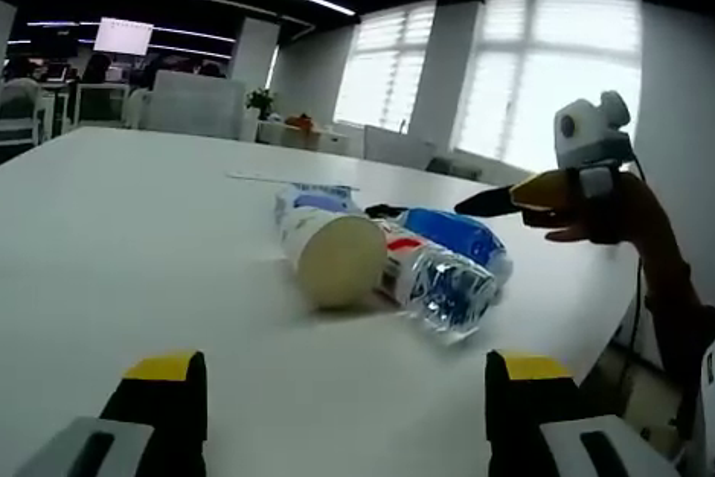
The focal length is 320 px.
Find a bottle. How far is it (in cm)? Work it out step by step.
Pixel: (432, 282)
Endpoints: (407, 312), (444, 247)
Apparent size = √((444 − 407)² + (312 − 247)²) = 75 px
Real size ≈ 6.1 cm
Depth = focal length × real size / apparent size = 320 × 6.1 / 75 = 26.0 cm
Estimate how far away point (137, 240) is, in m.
0.264
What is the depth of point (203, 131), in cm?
132.5
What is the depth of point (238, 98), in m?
1.385
